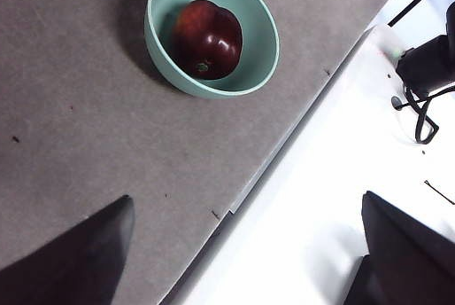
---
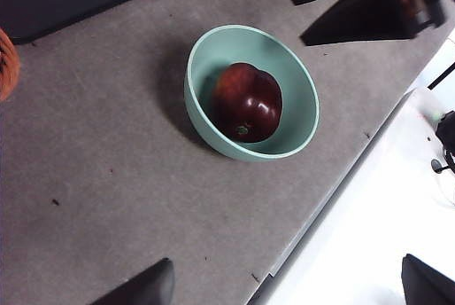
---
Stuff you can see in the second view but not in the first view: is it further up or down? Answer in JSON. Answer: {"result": "up"}
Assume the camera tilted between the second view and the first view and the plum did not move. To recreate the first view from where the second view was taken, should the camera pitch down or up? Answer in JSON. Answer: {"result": "down"}
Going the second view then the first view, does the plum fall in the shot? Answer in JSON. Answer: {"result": "no"}
